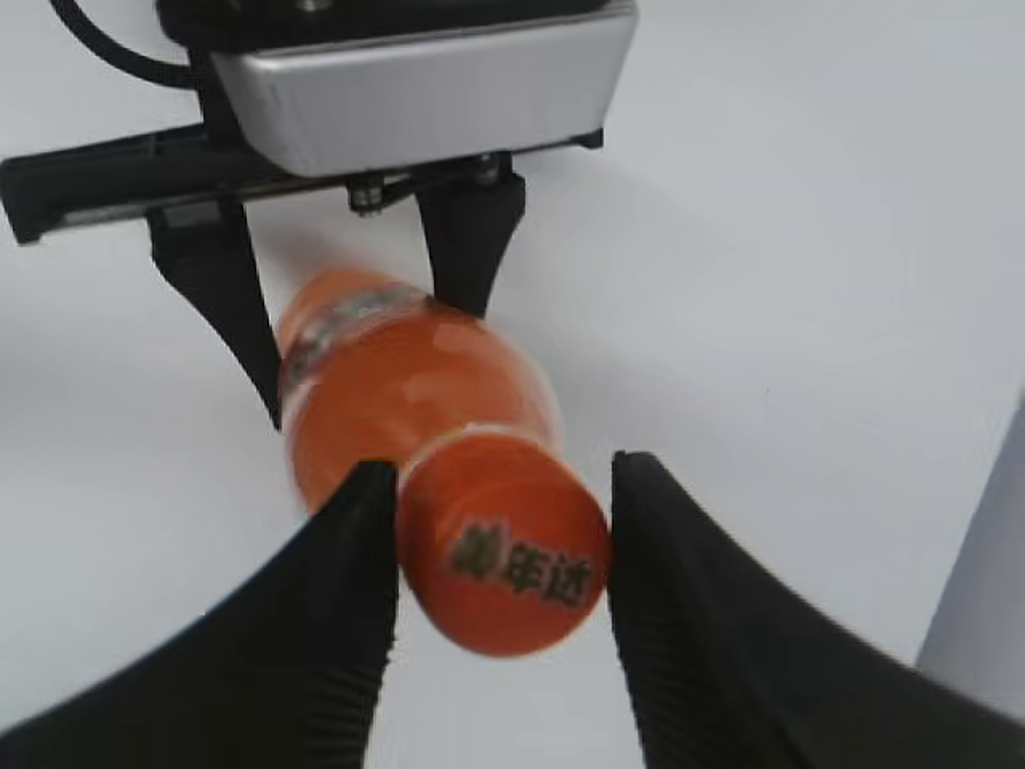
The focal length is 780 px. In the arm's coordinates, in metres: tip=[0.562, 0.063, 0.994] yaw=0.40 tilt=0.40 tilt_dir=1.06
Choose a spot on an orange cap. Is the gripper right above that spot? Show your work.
Orange cap: at (503, 535)
Spot straight below the gripper: (508, 519)
Gap right in the image ~ -0.004 m
Gap up in the image ~ 0.002 m
Image right, in the arm's axes = (cos(yaw), sin(yaw)) = (cos(0.40), sin(0.40)) = (0.921, 0.389)
Image up, in the arm's axes = (-sin(yaw), cos(yaw)) = (-0.389, 0.921)
Move = gap right * image right + gap up * image up = -0.004 * (0.921, 0.389) + 0.002 * (-0.389, 0.921) = (-0.004, 0.000) m
New position = tip + move = (0.562, 0.063) + (-0.004, 0.000) = (0.558, 0.063) m
Distance to move = sqrt((-0.004)**2 + 0.000**2) = 0.004 m
Lined up (within 0.02 m)? 0.004 < 0.02, so yes
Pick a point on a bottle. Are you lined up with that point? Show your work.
Bottle: at (396, 377)
Spot straight below the gripper: (508, 519)
Gap right in the image ~ -0.007 m
Gap up in the image ~ 0.013 m
Image right, in the arm's axes = (cos(yaw), sin(yaw)) = (cos(0.40), sin(0.40)) = (0.921, 0.389)
Image up, in the arm's axes = (-sin(yaw), cos(yaw)) = (-0.389, 0.921)
Move = gap right * image right + gap up * image up = -0.007 * (0.921, 0.389) + 0.013 * (-0.389, 0.921) = (-0.012, 0.009) m
New position = tip + move = (0.562, 0.063) + (-0.012, 0.009) = (0.550, 0.072) m
Distance to move = sqrt((-0.012)**2 + 0.009**2) = 0.015 m
Lined up (within 0.02 m)? 0.015 < 0.02, so yes
